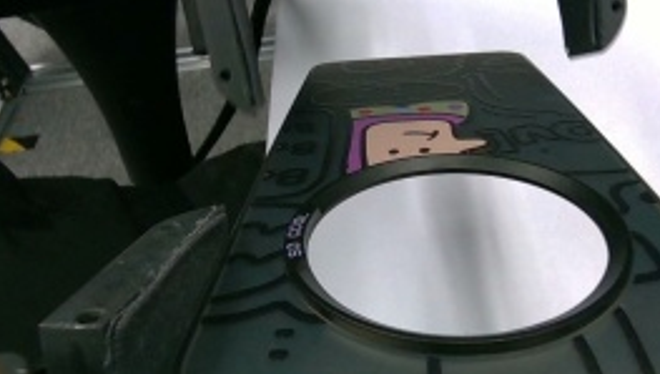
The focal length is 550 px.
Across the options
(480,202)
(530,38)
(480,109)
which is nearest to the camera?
(480,109)

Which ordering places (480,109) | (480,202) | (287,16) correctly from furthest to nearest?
(287,16) → (480,202) → (480,109)

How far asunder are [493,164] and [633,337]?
5.1cm

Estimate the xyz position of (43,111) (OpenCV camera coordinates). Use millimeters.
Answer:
(-621, -165, 1297)

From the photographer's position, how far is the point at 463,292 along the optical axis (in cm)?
20.8

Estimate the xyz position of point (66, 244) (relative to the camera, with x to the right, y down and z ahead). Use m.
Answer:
(-0.129, 0.029, 0.291)

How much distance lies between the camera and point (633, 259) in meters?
0.078

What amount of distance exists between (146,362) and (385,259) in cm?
16.0

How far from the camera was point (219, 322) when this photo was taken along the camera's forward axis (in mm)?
78

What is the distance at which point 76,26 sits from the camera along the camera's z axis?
0.397 m

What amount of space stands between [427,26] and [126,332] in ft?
0.950

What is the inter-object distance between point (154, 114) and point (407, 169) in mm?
388

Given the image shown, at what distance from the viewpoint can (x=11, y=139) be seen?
4.112ft

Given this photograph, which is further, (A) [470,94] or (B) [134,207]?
(B) [134,207]

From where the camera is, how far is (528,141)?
11.9 cm

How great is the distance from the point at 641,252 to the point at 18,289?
0.809 feet

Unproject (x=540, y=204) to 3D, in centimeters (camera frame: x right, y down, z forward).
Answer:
(9.2, 0.8, 22.8)

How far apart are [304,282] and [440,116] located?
0.243 feet

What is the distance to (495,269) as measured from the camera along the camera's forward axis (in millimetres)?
212

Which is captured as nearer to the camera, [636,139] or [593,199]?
[593,199]

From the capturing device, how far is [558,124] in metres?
0.130

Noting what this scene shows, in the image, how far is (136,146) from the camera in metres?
0.482

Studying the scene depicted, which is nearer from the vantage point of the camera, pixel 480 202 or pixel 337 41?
pixel 480 202
